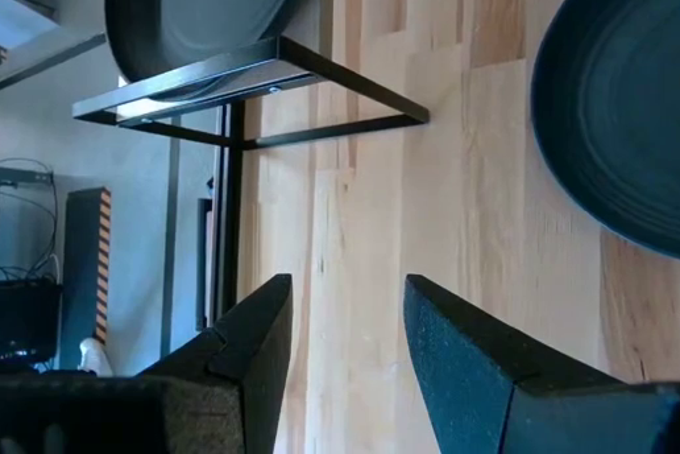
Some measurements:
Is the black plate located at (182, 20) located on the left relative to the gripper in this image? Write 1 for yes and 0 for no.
1
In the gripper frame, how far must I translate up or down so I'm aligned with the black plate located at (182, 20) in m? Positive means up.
+0.084
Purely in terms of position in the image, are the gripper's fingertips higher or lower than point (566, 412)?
higher
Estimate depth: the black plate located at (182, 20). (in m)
0.285
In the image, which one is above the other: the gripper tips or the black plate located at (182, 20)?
the black plate located at (182, 20)
